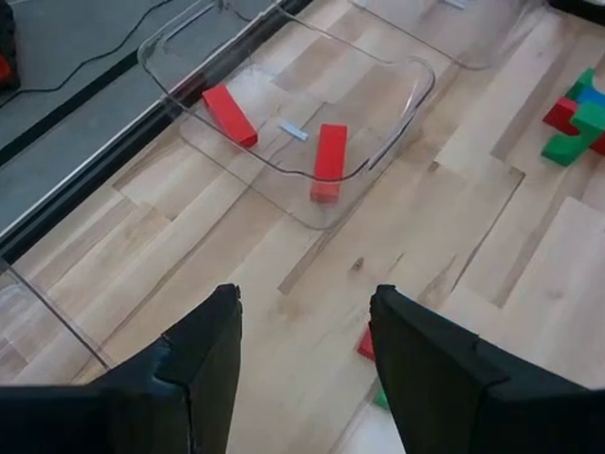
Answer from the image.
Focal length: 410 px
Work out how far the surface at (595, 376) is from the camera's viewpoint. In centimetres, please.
36.0
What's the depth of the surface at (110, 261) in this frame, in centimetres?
39.4
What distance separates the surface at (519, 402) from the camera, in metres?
0.053
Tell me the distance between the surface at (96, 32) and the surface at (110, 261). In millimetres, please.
1841
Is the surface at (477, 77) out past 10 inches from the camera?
yes
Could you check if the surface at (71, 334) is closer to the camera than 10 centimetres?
no
